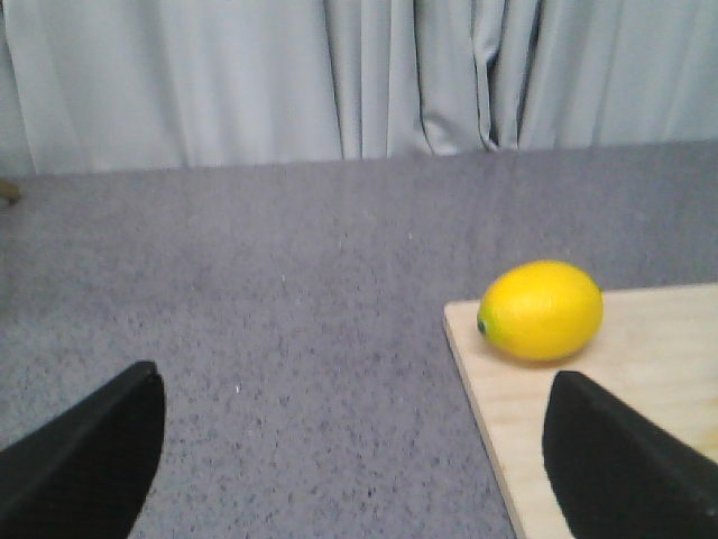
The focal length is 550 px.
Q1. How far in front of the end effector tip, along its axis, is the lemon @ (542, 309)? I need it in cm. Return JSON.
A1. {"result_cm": 21.5}

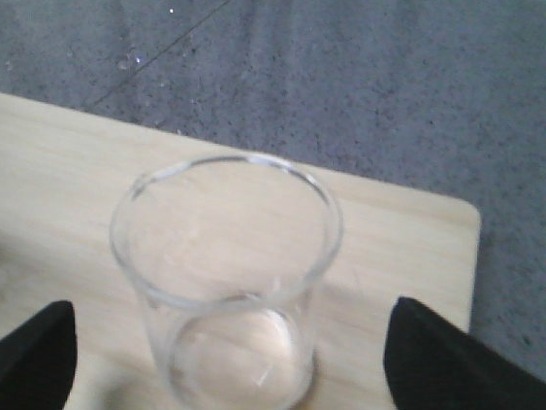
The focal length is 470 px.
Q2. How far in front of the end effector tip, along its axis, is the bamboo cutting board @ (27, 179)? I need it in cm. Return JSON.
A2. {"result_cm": 10.2}

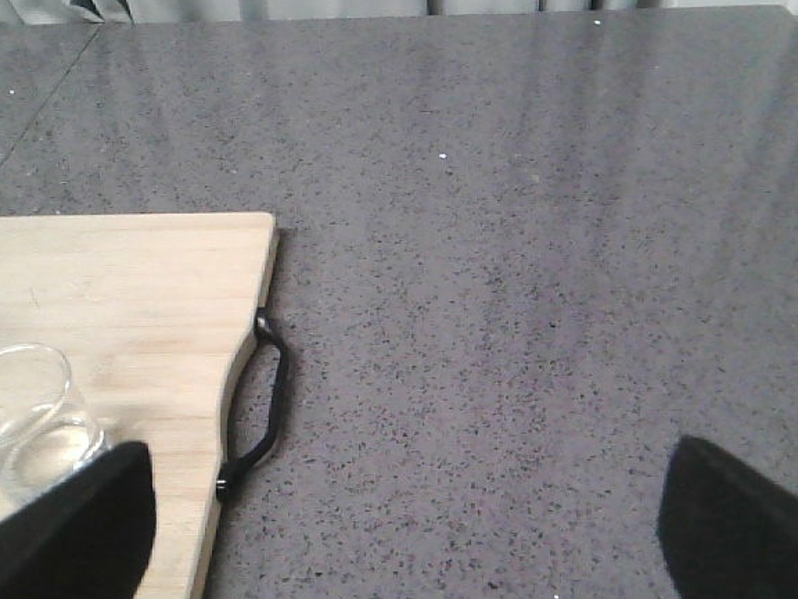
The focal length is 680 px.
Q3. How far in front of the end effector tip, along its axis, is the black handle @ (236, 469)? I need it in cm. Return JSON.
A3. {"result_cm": 16.4}

